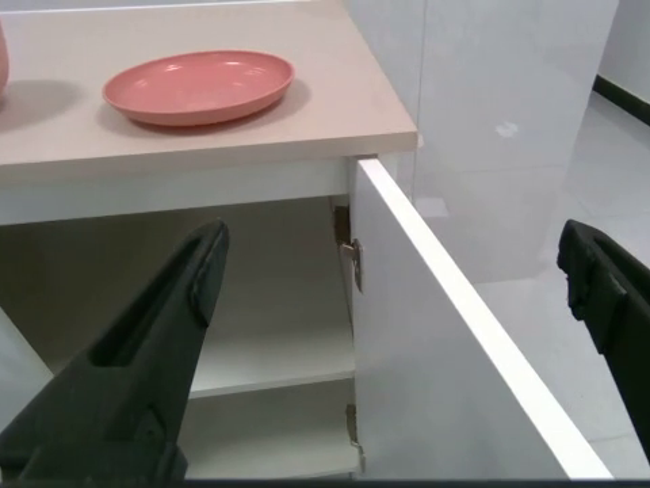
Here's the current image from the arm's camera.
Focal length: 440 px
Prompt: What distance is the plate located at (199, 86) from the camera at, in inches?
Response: 17.9 inches

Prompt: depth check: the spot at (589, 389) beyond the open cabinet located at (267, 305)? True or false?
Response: true

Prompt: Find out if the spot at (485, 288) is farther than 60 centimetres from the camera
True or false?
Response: true

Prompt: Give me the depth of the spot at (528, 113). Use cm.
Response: 98.5 centimetres

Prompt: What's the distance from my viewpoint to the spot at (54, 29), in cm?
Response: 67.8 centimetres

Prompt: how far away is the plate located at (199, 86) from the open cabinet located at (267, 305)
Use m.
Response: 0.347 metres

